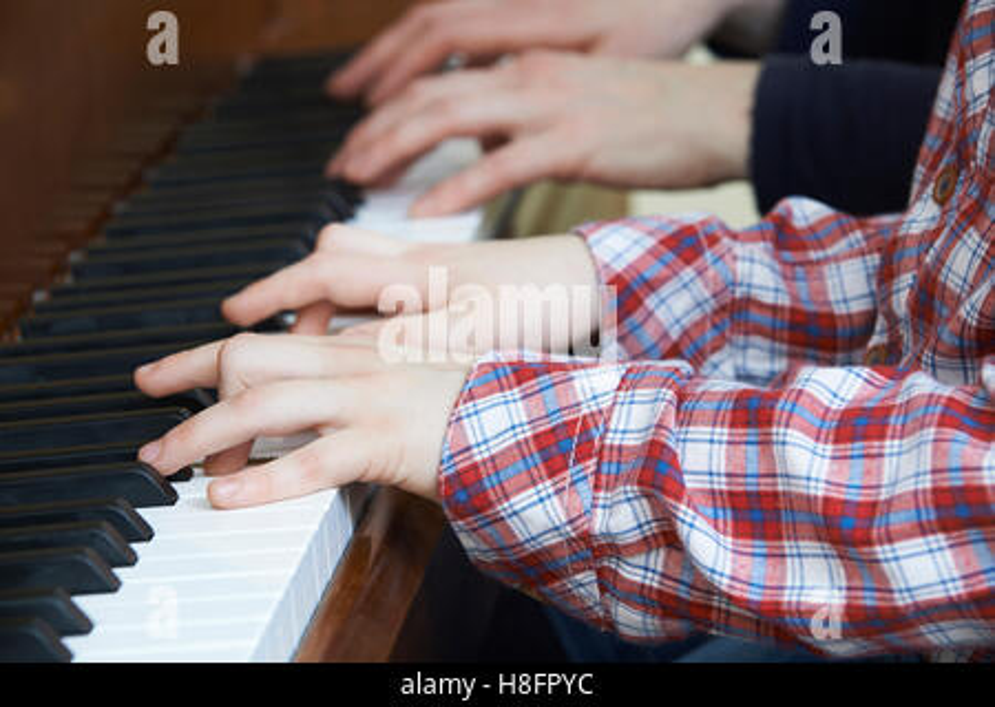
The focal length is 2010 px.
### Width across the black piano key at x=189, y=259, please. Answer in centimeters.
0.8 centimeters.

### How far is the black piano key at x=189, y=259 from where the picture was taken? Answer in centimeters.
82.2 centimeters.

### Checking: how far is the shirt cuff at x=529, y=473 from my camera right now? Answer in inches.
26.3 inches.

